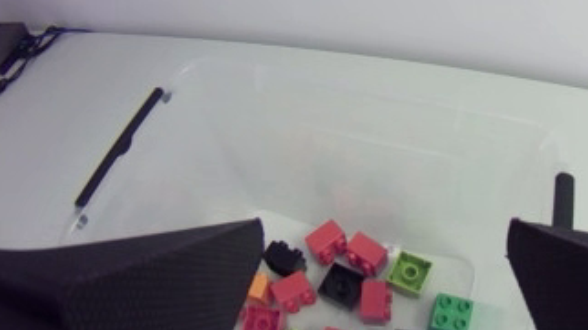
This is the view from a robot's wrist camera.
<question>Quick sanity check: the spot at pixel x=446, y=152 more than 50 centimetres out from the camera?
1: No
2: Yes</question>
<answer>1: No</answer>
<question>Q: distance between the spot at pixel x=360, y=254 and the spot at pixel x=508, y=166?
1: 7.7 centimetres
2: 3.9 centimetres
3: 29.8 centimetres
4: 15.1 centimetres</question>
<answer>4: 15.1 centimetres</answer>
<question>From this vantage point, how far off is the spot at pixel x=435, y=285?
1: 52.0 centimetres
2: 34.6 centimetres</question>
<answer>2: 34.6 centimetres</answer>
